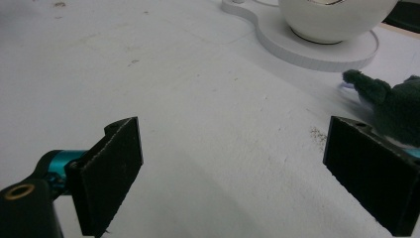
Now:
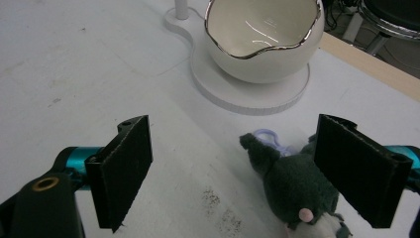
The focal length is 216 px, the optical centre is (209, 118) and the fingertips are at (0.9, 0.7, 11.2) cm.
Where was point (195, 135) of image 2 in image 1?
[282, 86]
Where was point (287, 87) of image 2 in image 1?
[360, 48]
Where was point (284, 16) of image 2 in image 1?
out of view
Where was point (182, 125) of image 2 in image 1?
[266, 79]
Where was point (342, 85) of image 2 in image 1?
[409, 50]
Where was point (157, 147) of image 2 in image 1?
[247, 96]
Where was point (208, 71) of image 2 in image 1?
[279, 36]
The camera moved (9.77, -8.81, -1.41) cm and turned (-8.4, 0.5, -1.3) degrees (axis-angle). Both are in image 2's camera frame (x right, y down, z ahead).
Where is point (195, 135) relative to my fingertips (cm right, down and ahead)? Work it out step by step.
Same point in image 1: (282, 86)
Lens distortion: small
Without the rotation = (282, 86) rotated by (8.4, -0.5, 1.3) degrees = (283, 55)
Shift in x = 283 - 195 = 88 px
Pixels from centre = 283 - 209 = 74 px
Depth = (focal length * move right - pixels from centre * move ahead) / shift = (216 * 9.77 - 74 * (-1.41)) / 88 = (2110.32 - (-104.34)) / 88 = 2214.66 / 88 = 25.2 cm
Right of the camera = (x - centre x) * depth / focal length = (195 - 209) * 25.2 / 216 = -1.6 cm
Down from the camera = (y - centre y) * depth / focal length = (135 - 118) * 25.2 / 216 = 2.0 cm
Offset = (right, down, depth) - fingertips = (-1.6, 2.0, 25.2) - (0.9, 0.7, 11.2) = (-2.5, 1.3, 14.0) cm
Would the fingertips close on that exact spot? no
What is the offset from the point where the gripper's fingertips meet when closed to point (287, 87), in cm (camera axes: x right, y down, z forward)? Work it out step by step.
Same point in image 1: (360, 48)
Lens distortion: small
Without the rotation = (360, 48) rotated by (8.4, -0.5, 1.3) degrees = (368, 15)
Shift in x = 368 - 287 = 81 px
Pixels from centre = 368 - 209 = 159 px
Depth = (focal length * move right - pixels from centre * move ahead) / shift = (216 * 9.77 - 159 * (-1.41)) / 81 = (2110.32 - (-224.19)) / 81 = 2334.51 / 81 = 28.8 cm
Right of the camera = (x - centre x) * depth / focal length = (287 - 209) * 28.8 / 216 = 10.4 cm
Down from the camera = (y - centre y) * depth / focal length = (87 - 118) * 28.8 / 216 = -4.1 cm
Offset = (right, down, depth) - fingertips = (10.4, -4.1, 28.8) - (0.9, 0.7, 11.2) = (9.5, -4.8, 17.6) cm
Would the fingertips close on that exact spot? no
